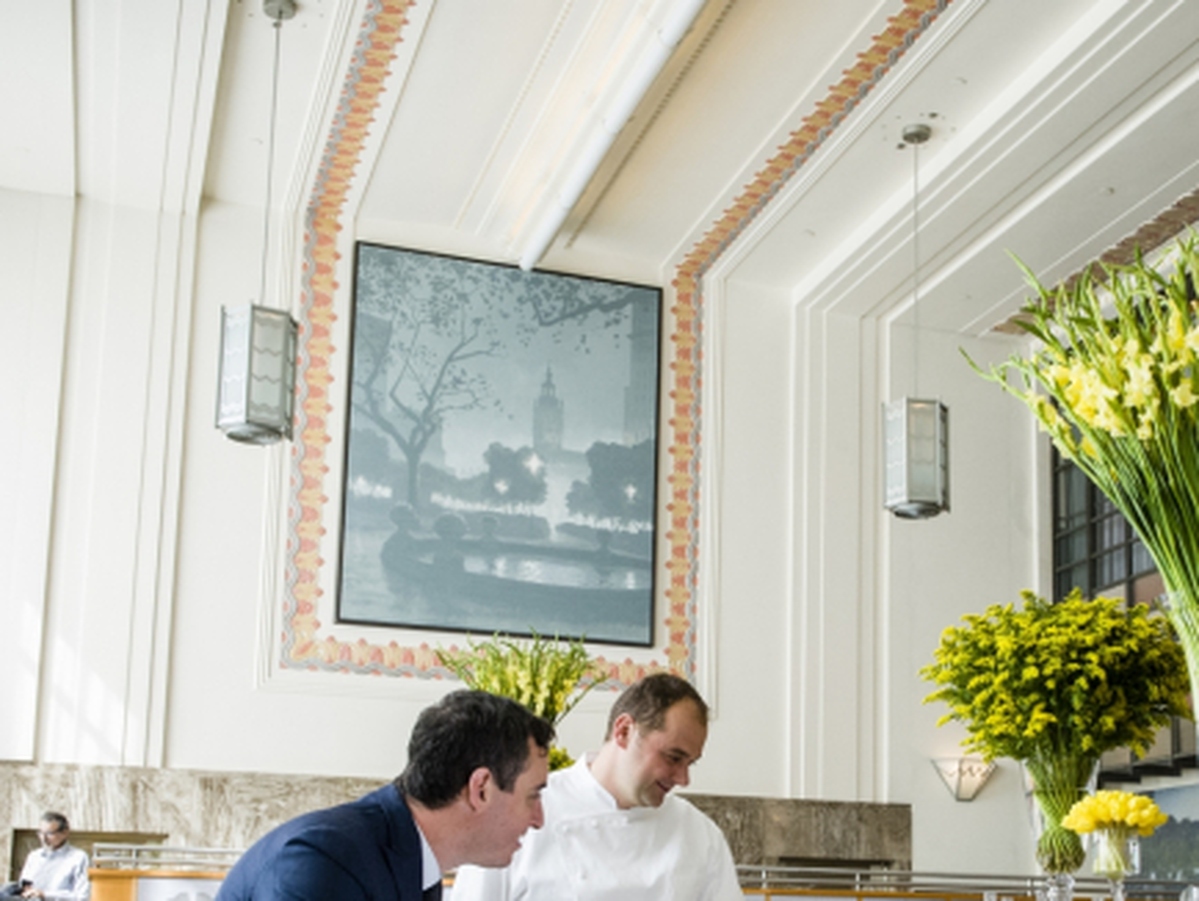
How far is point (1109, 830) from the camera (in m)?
3.779
